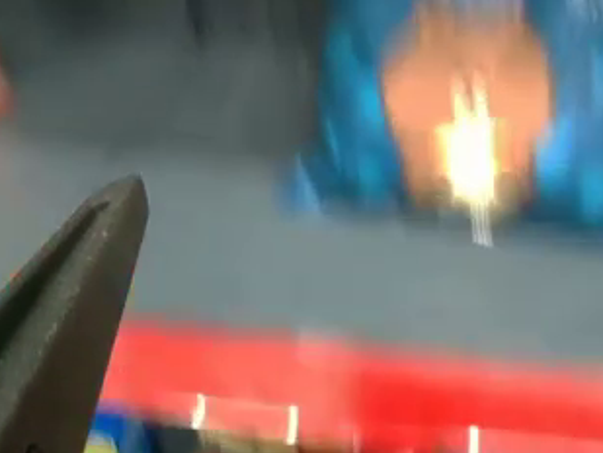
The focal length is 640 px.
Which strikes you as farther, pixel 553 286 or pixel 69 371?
pixel 553 286

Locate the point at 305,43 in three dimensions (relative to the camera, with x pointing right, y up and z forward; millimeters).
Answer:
(4, 143, 503)

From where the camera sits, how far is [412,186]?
32.2cm

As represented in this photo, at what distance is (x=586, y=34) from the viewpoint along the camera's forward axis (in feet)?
0.99

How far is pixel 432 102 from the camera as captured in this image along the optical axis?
11.94 inches

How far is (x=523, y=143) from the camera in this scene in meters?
0.31

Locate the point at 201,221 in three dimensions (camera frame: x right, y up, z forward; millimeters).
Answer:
(-53, 3, 357)

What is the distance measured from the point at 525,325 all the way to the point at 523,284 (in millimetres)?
26

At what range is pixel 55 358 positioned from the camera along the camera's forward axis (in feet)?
0.29

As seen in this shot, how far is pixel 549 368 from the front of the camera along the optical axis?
11.13 inches

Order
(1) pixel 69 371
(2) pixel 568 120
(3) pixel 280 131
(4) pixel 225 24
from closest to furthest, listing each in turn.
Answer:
(1) pixel 69 371 → (2) pixel 568 120 → (3) pixel 280 131 → (4) pixel 225 24

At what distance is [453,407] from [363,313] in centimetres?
5.9

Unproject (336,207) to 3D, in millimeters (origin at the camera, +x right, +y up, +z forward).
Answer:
(21, 10, 360)

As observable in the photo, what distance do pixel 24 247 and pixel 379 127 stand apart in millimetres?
195

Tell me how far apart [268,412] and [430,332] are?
0.282 ft

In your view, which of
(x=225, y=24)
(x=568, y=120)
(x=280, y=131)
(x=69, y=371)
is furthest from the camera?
(x=225, y=24)

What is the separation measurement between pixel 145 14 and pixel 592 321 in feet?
1.33

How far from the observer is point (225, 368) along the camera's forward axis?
0.30m

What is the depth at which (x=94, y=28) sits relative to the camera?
529 mm

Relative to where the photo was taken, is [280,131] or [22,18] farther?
[22,18]

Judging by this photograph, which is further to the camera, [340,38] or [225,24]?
[225,24]

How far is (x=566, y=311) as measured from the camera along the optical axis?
0.30 metres

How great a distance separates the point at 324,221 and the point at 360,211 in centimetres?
2.1
